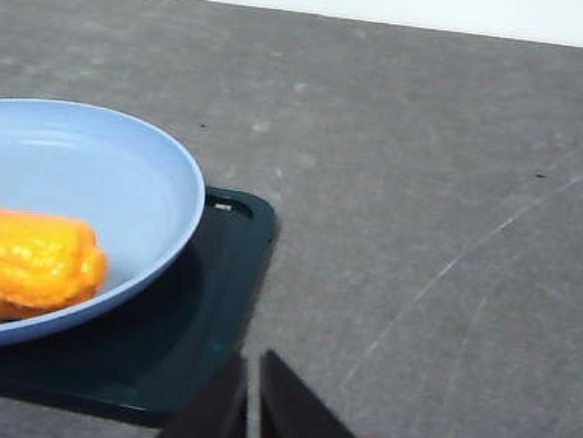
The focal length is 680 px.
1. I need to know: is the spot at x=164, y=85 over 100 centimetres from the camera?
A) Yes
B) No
B
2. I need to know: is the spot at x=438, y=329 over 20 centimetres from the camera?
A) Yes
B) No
A
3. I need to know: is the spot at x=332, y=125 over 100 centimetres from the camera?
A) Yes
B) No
B
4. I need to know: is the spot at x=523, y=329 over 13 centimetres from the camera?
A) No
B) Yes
B
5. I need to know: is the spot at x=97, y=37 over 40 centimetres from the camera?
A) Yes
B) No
A
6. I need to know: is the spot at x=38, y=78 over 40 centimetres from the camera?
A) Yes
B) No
A
